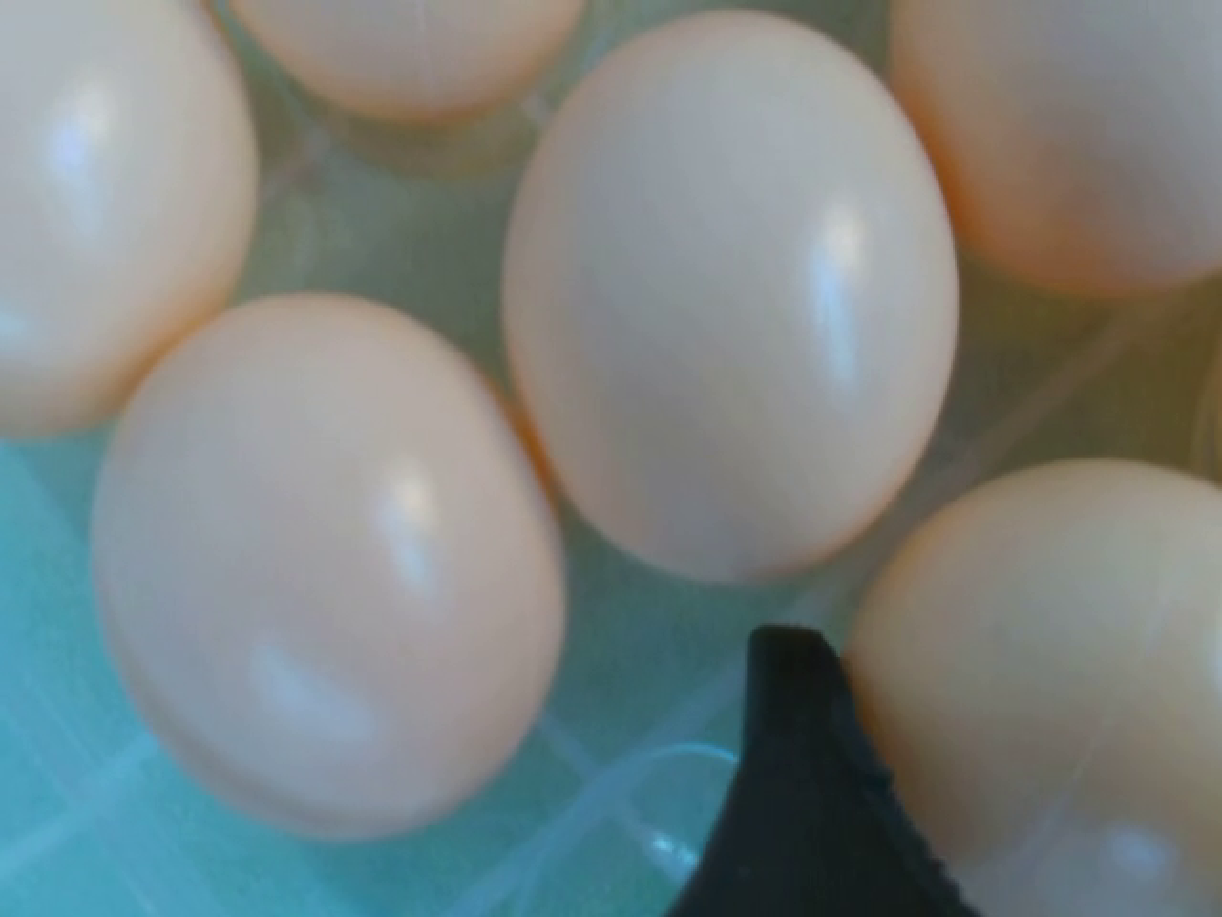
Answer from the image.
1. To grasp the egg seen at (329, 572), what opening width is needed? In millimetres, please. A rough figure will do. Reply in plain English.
Probably around 42 millimetres.
